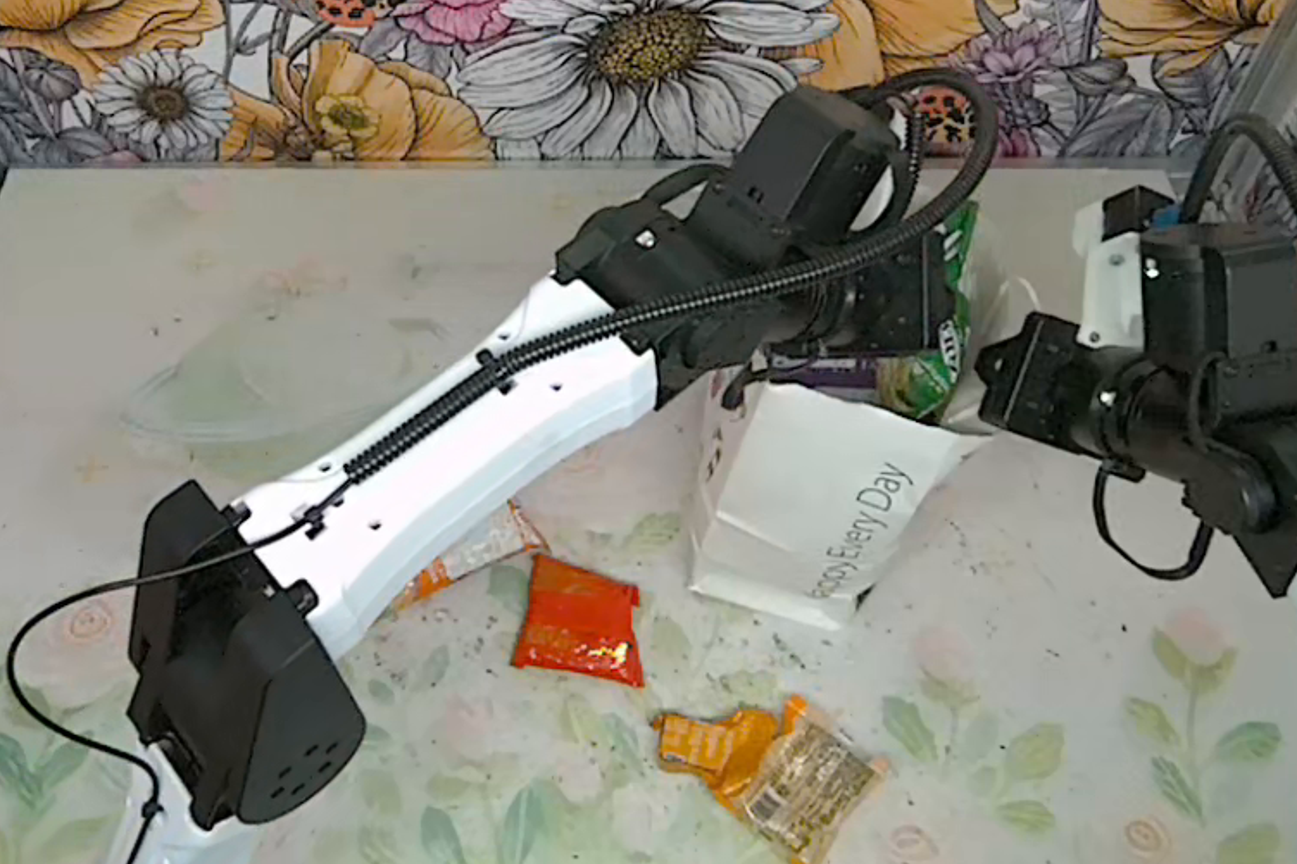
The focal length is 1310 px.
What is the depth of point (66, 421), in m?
1.051
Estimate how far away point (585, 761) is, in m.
0.880
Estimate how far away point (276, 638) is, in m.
0.478
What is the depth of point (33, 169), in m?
1.262
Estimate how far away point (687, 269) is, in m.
0.570
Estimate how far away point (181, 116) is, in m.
1.219
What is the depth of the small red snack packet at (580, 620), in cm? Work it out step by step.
Physical span ≈ 9.2 cm
Edges: (516, 610), (644, 629)
Span in pixels = √((644 - 516)² + (629 - 610)²) = 129 px
Depth = focal length · physical span / span in pixels = 1310 · 9.2 / 129 = 93.4 cm
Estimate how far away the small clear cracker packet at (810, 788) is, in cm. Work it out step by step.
Physical span ≈ 8.3 cm
Edges: (776, 843), (844, 734)
Span in pixels = √((844 - 776)² + (843 - 734)²) = 128 px
Depth = focal length · physical span / span in pixels = 1310 · 8.3 / 128 = 84.9 cm
